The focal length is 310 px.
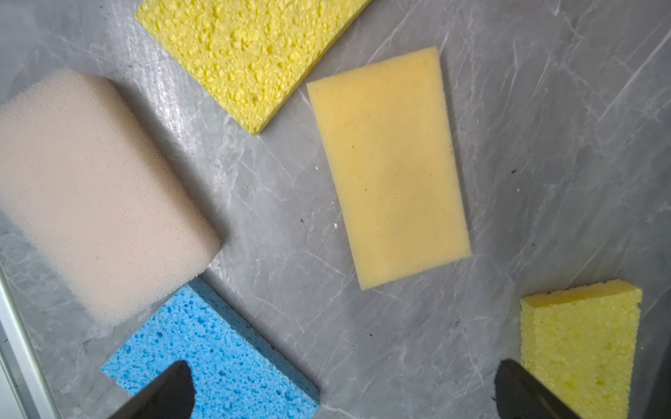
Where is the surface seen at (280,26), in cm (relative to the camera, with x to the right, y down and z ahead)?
(-2.8, -8.6, 15.4)

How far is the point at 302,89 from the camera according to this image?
0.178m

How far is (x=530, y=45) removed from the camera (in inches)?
7.13

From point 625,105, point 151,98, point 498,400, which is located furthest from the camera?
point 625,105

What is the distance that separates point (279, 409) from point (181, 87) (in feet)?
0.654

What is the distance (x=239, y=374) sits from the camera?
0.203m

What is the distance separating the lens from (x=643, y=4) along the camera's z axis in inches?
7.10

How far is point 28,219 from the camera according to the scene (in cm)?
15.9

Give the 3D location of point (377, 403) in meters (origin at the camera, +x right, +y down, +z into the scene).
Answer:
(0.032, 0.137, 0.235)

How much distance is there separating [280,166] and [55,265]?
0.415 ft

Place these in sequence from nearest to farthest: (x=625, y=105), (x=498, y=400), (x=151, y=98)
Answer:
(x=498, y=400) < (x=151, y=98) < (x=625, y=105)

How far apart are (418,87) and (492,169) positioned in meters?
0.078

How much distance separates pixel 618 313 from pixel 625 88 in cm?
14.3

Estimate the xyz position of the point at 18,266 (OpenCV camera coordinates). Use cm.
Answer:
(-19.2, 3.2, 19.2)

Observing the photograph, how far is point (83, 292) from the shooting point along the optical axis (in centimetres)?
17.1

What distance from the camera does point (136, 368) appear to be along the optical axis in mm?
197

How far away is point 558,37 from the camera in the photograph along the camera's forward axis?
181mm

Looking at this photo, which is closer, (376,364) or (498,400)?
(498,400)

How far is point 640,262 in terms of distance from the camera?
0.735 feet

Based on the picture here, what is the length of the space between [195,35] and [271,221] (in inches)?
4.00

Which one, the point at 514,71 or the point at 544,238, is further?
the point at 544,238

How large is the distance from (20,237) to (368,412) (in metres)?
0.252

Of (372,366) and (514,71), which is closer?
(514,71)
